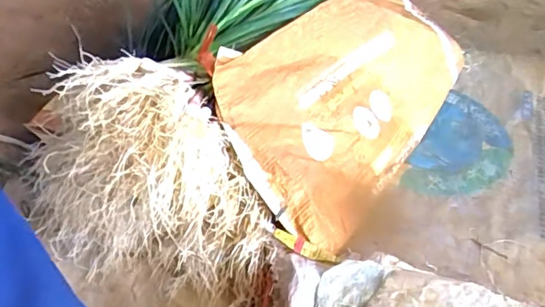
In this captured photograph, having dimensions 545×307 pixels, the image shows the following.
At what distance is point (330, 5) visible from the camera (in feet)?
2.39

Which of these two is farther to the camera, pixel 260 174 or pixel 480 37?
pixel 480 37

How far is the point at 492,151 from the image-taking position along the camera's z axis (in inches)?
32.86

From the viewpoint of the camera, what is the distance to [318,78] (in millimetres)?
708

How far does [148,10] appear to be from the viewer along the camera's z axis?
3.302 feet

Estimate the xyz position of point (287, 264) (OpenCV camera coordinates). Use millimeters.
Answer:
(17, 128, 572)

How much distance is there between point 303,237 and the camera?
59.5cm

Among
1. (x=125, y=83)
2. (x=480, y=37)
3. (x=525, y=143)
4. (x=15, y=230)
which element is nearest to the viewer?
(x=15, y=230)

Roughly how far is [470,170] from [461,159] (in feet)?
0.09

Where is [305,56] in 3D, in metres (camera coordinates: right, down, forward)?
(0.046, -0.136, 0.702)

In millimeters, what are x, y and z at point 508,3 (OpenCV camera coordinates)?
(585, -371, 1215)

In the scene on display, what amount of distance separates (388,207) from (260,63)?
0.904 feet

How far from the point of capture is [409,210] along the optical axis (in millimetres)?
729

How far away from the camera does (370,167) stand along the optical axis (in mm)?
715

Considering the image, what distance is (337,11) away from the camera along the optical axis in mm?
734

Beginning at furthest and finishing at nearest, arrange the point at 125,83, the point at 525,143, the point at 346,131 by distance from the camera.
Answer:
the point at 525,143
the point at 346,131
the point at 125,83

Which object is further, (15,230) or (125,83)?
(125,83)

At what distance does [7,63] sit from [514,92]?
0.98 metres

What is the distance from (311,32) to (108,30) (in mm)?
515

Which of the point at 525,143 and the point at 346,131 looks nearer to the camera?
the point at 346,131

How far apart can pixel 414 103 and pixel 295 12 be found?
0.859 feet

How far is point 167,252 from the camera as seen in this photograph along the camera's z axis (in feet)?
2.09

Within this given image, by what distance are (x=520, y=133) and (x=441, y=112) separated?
0.14 m
